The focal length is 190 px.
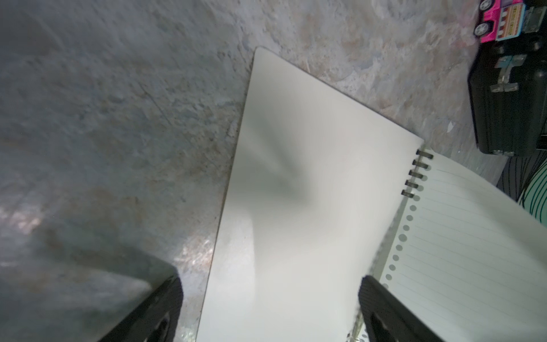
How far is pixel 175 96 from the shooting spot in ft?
0.259

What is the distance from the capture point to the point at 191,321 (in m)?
0.106

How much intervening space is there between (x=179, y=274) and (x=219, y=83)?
0.089 metres

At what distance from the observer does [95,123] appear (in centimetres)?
6.7

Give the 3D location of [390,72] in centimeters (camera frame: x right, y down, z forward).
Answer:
(9.9, -7.9, 15.8)

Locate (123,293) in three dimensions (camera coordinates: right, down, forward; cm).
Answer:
(-6.4, 4.9, 8.4)

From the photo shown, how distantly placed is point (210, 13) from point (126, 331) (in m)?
0.115

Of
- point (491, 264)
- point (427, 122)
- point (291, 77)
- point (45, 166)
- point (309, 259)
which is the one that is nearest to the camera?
point (45, 166)

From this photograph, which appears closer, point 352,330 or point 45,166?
point 45,166

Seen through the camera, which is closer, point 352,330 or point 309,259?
point 309,259

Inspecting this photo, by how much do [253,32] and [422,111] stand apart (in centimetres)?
20.7

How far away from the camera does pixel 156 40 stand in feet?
0.235

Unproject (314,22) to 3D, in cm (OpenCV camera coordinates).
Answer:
(2.5, -8.0, 10.8)

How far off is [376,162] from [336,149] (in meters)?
0.059

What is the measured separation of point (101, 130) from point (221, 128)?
0.145 ft

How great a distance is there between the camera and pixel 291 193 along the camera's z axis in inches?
4.95

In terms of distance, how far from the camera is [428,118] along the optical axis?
21.7 cm

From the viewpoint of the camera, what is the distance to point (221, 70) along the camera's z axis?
8.6 cm

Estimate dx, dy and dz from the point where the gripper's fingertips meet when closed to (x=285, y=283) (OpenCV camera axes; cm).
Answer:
(1.2, 2.5, 4.6)

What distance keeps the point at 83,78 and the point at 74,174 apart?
0.101 ft

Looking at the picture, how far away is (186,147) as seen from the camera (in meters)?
0.085

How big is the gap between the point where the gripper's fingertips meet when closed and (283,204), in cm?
4.4

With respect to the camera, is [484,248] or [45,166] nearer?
[45,166]

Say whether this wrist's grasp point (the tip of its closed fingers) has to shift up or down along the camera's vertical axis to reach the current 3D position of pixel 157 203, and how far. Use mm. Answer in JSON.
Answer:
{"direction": "up", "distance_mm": 39}

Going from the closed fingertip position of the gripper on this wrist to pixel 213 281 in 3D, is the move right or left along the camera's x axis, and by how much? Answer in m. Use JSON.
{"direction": "left", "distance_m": 0.032}

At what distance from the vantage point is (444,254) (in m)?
0.194

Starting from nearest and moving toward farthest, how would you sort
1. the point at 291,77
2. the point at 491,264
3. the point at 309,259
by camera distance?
the point at 291,77 → the point at 309,259 → the point at 491,264
